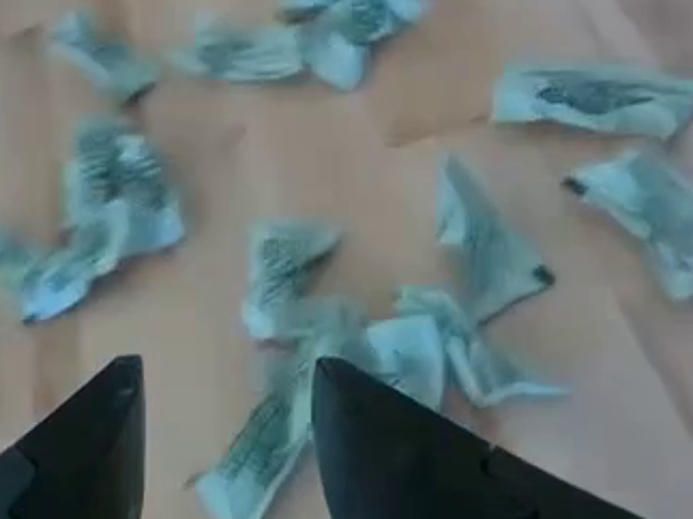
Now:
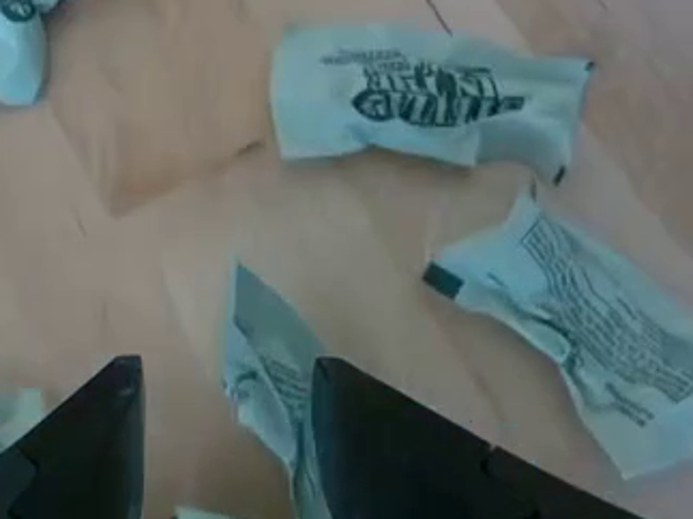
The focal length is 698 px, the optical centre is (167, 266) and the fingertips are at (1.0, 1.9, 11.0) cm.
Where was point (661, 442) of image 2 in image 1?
out of view
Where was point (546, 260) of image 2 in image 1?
[643, 181]
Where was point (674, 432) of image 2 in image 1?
out of view
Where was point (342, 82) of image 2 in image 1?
[535, 85]
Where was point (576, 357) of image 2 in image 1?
[656, 236]
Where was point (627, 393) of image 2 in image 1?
[687, 259]
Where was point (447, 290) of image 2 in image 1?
[578, 192]
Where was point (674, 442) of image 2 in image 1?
out of view
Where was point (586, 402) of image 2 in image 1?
[659, 261]
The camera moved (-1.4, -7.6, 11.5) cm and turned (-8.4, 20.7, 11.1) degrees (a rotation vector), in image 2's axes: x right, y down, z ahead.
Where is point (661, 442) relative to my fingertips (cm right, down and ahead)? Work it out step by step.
Same point in image 1: out of view, so can't triangulate
Estimated depth ≈ 11.3 cm
Right of the camera = (x - centre x) * depth / focal length = (661 - 167) * 11.3 / 698 = 8.0 cm
Down from the camera = (y - centre y) * depth / focal length = (442 - 266) * 11.3 / 698 = 2.8 cm
Offset = (right, down, depth) - fingertips = (8.0, 2.8, 11.3) - (1.0, 1.9, 11.0) = (7.0, 0.9, 0.3) cm
Is that point where the fingertips would close? no
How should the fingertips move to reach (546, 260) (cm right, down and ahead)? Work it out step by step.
Same point in image 1: (643, 181)
Lens distortion: small
With the camera's turn undone = (643, 181) rotated by (8.4, -20.7, -11.1) degrees = (316, 37)
Shift in x = 316 - 546 = -230 px
Pixels from centre = 316 - 167 = 149 px
Depth = (focal length * move right - pixels from centre * move ahead) / shift = (698 * (-1.4) - 149 * 11.5) / (-230) = (-977.2 - 1713.5) / (-230) = -2690.7 / (-230) = 11.7 cm
Right of the camera = (x - centre x) * depth / focal length = (546 - 167) * 11.7 / 698 = 6.4 cm
Down from the camera = (y - centre y) * depth / focal length = (260 - 266) * 11.7 / 698 = -0.1 cm
Offset = (right, down, depth) - fingertips = (6.4, -0.1, 11.7) - (1.0, 1.9, 11.0) = (5.4, -2.0, 0.7) cm
Is that point where the fingertips would close? no
